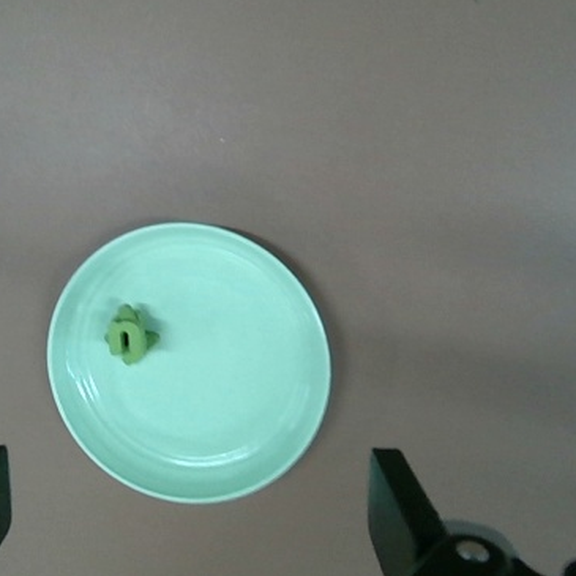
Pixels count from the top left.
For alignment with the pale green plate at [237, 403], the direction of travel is right.
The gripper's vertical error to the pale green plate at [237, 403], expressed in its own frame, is 7.2 cm down.
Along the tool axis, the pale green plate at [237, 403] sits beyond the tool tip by 27.4 cm.
